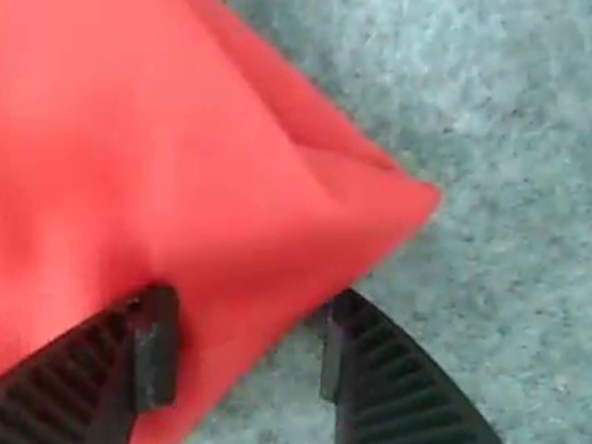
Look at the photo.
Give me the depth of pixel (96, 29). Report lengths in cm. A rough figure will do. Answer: 12 cm
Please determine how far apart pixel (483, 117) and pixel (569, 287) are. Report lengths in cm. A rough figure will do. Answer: 4 cm
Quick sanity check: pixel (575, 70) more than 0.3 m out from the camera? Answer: No
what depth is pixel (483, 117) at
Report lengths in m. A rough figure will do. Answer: 0.13 m
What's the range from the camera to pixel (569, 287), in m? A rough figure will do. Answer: 0.15 m
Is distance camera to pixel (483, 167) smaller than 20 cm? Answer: Yes
